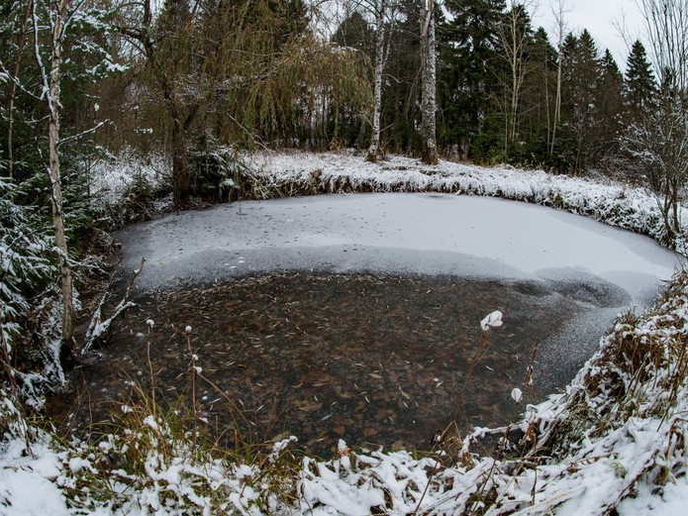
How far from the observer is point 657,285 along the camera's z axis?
483cm

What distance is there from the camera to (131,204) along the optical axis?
7.56m

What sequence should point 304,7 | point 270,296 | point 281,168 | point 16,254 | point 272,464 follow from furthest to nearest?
point 281,168, point 304,7, point 270,296, point 16,254, point 272,464

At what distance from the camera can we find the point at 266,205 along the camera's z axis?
7.96 meters

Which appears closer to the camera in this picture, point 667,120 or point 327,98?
point 667,120

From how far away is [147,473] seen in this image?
1.54 metres

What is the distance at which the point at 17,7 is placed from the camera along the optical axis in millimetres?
3649

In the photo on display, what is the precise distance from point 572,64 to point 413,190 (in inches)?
710

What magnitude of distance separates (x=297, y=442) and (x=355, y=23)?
1619 centimetres

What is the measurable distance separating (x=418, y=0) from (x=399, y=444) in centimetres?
1629

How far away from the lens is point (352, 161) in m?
10.8

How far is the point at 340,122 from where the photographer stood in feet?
60.5

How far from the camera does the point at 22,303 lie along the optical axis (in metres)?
3.05

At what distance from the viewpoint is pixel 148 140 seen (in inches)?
280

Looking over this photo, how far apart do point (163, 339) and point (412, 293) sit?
235cm

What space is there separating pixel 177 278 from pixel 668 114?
22.1 feet

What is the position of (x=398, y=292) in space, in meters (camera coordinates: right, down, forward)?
(0.56, 0.35, 4.66)

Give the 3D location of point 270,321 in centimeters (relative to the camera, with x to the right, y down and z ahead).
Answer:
(-65, 56, 407)

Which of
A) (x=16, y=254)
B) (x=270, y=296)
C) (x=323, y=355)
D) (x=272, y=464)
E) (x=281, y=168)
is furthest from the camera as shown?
(x=281, y=168)

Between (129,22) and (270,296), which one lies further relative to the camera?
(129,22)

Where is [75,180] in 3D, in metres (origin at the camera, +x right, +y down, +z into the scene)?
(-3.13, -0.90, 5.43)

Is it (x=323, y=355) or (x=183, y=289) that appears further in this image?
(x=183, y=289)

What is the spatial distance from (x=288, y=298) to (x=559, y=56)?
66.1 feet
